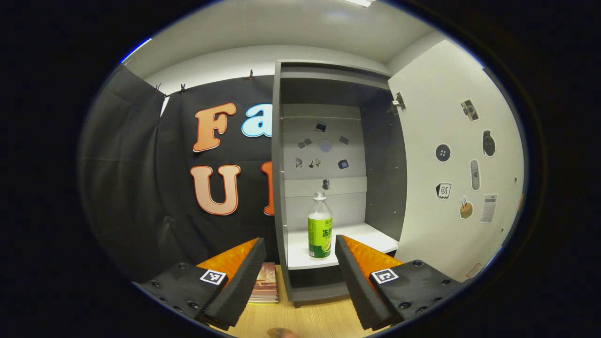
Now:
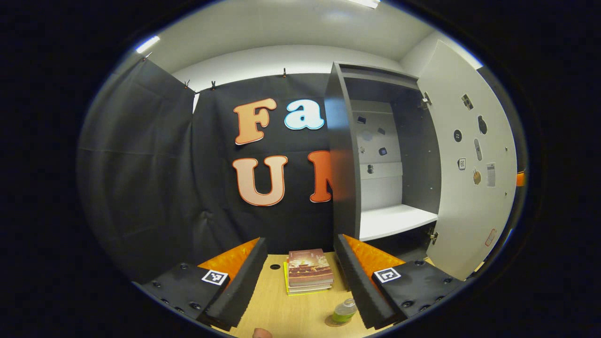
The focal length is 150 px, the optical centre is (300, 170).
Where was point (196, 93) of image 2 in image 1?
[166, 96]
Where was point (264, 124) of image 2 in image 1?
[221, 131]
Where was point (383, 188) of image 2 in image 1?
[342, 205]
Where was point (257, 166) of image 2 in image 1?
[212, 175]
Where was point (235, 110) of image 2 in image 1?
[197, 115]
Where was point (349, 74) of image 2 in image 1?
[293, 74]
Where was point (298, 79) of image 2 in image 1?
[263, 81]
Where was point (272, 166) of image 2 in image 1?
[225, 176]
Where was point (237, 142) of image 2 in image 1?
[195, 149]
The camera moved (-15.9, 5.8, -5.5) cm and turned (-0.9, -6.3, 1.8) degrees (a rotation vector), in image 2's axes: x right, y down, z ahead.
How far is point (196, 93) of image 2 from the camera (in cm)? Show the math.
Same point in image 1: (166, 96)
Lens distortion: too large to triangulate
Estimated depth ≈ 85.2 cm
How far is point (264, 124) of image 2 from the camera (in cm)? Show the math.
Same point in image 1: (221, 131)
Lens distortion: too large to triangulate
Estimated depth ≈ 85.2 cm
